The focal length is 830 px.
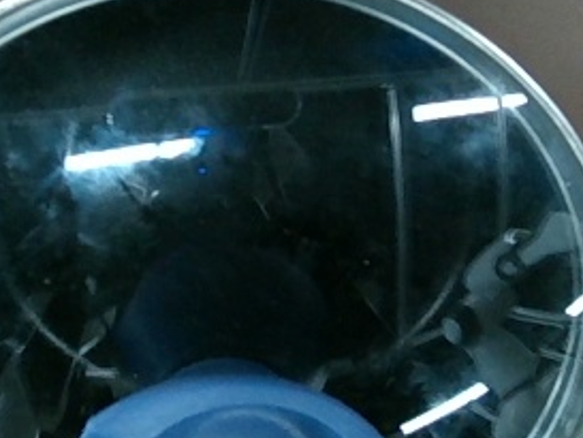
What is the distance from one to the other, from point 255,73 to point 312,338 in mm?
54

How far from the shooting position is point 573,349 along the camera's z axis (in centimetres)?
18.5

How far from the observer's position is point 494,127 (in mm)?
166

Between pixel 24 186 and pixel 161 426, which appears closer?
pixel 161 426

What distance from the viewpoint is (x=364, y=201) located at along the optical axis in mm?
169

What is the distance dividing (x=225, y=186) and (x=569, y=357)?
0.086m

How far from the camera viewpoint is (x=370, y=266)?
0.174 meters

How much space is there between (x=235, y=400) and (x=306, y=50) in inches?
2.70

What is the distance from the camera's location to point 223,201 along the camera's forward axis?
0.166 metres

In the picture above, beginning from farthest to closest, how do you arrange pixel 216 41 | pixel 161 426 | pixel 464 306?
pixel 464 306 > pixel 216 41 > pixel 161 426

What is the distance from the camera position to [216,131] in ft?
0.532

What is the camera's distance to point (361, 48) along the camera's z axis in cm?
15.9

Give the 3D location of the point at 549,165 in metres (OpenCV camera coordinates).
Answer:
(0.052, -0.011, 0.169)

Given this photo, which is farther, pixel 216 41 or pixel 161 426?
pixel 216 41

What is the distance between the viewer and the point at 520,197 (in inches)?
6.76

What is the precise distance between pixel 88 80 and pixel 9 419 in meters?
0.077

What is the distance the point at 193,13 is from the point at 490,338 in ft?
0.309

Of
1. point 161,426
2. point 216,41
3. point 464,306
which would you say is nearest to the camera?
point 161,426

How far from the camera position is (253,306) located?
0.539ft

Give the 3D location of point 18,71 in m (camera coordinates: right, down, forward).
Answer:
(-0.052, -0.028, 0.154)

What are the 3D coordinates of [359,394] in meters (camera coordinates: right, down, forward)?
(0.015, 0.037, 0.179)

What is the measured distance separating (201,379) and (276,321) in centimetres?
3.4
